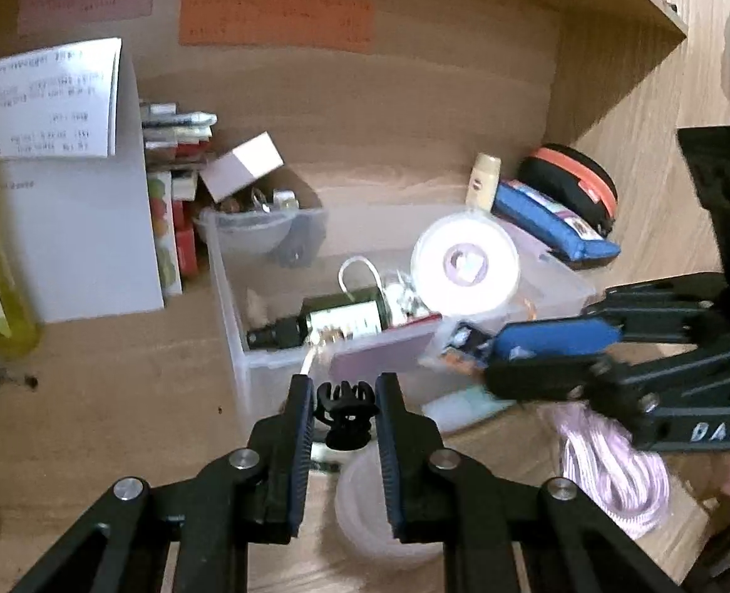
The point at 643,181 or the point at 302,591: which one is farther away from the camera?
The point at 643,181
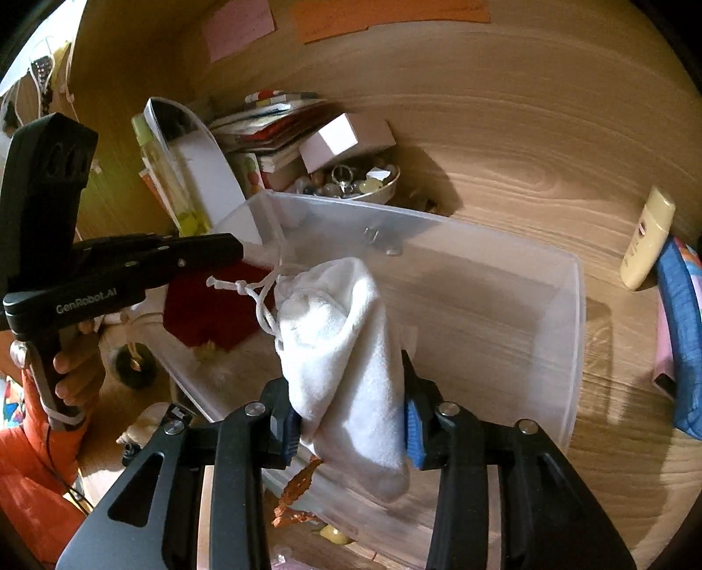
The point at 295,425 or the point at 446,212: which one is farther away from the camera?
The point at 446,212
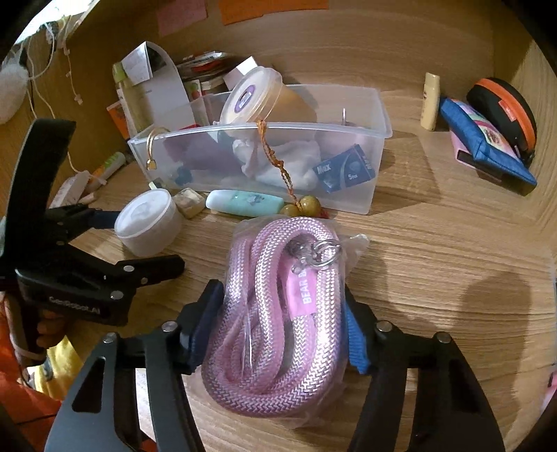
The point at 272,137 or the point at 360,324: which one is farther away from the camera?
The point at 272,137
